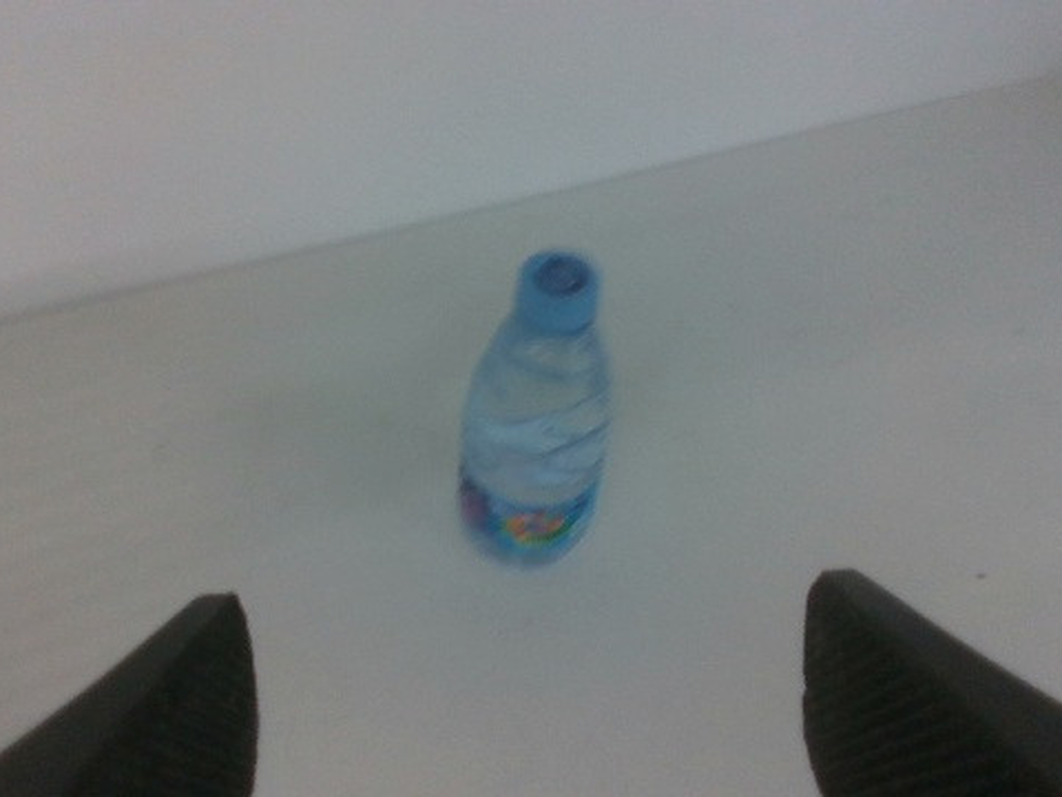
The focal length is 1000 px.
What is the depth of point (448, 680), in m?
0.434
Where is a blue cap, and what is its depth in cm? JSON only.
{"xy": [558, 288], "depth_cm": 36.8}
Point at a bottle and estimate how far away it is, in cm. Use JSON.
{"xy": [538, 395], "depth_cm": 38.9}
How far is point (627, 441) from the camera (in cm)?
53.3
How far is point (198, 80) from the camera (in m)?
0.493
